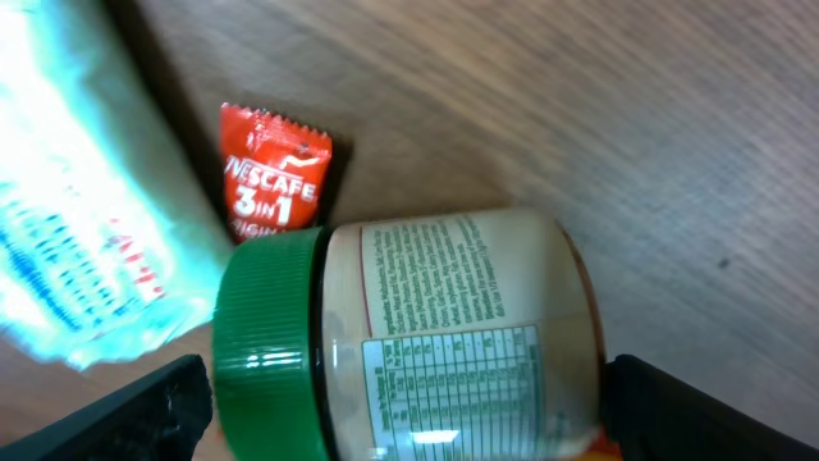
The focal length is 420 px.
Prompt: Relative to my gripper, is the green lid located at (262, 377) on the left or the right?
Response: left

Prompt: If the end effector should aim straight at the bottle located at (407, 338), what in-plane move is needed in inches? Use signs: + is left and up.
Response: +0.0, +0.6

Prompt: i need the depth for the green lid
In inches, please.
Response: 3.4

